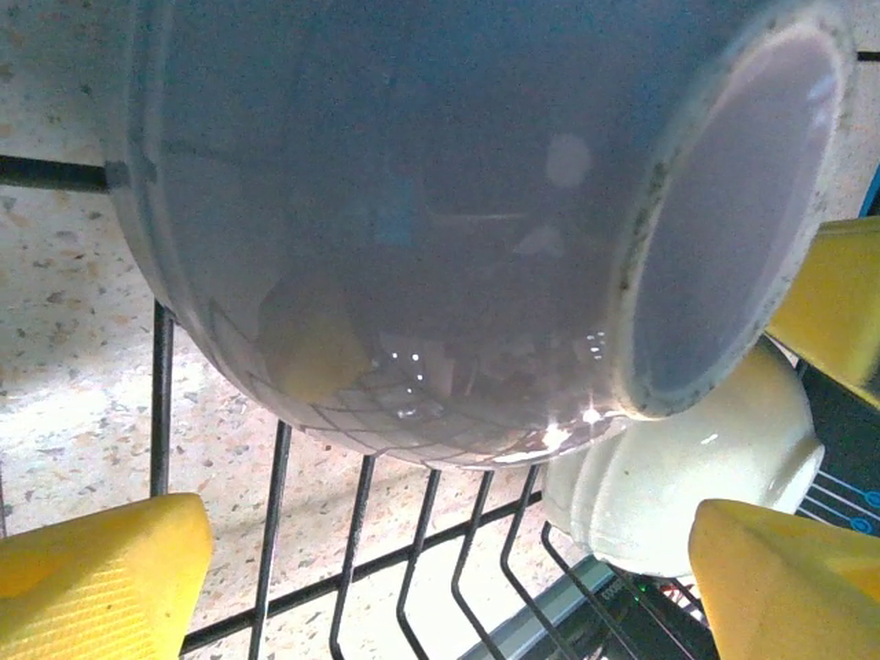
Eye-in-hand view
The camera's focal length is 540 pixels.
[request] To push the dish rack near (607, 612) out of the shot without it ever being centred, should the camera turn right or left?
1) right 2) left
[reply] 2) left
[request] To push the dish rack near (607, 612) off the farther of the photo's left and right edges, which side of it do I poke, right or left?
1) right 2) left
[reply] 1) right
